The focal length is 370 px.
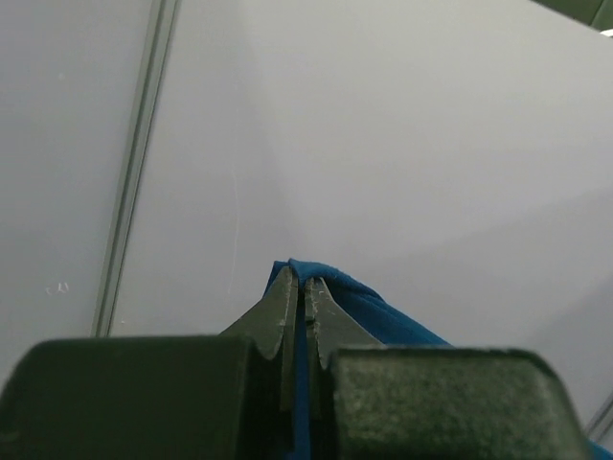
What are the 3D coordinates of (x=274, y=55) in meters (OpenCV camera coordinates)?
(-0.057, -0.304, 0.633)

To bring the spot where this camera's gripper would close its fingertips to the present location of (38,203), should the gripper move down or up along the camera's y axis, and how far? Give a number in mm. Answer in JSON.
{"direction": "up", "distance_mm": 57}

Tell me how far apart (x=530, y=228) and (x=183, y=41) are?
29.17 inches

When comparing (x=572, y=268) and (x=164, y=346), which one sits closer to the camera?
(x=164, y=346)

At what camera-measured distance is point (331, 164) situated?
2.288 feet

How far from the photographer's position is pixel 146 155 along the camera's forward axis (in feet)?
2.239

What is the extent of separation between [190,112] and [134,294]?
0.394 m

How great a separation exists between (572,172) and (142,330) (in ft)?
3.076

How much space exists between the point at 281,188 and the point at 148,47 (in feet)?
1.048

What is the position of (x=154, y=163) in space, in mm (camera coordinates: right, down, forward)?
(-283, -130, 688)

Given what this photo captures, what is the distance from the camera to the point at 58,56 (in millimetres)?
429

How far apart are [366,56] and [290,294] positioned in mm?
622

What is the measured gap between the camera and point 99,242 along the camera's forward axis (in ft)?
2.202

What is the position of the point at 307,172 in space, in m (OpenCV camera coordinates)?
(0.000, -0.113, 0.702)

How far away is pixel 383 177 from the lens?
708mm

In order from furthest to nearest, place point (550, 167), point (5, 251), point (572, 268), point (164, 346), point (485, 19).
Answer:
point (572, 268) > point (550, 167) > point (485, 19) > point (5, 251) > point (164, 346)

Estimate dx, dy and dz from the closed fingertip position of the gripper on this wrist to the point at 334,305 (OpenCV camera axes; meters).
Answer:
(0.010, 0.001, -0.041)

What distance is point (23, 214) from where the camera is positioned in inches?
17.52

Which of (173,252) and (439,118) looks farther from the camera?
(173,252)

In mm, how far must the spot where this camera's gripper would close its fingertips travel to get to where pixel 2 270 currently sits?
462

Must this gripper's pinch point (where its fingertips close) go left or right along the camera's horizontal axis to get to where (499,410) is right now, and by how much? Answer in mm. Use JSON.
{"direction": "right", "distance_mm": 18}

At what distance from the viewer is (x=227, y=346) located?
3.5 cm

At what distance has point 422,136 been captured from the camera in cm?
68.5

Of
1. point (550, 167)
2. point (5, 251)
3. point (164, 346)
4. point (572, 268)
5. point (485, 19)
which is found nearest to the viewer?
point (164, 346)

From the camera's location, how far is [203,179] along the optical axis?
0.701 metres

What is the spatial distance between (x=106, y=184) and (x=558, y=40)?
2.673 ft

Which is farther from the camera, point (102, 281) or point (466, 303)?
point (466, 303)
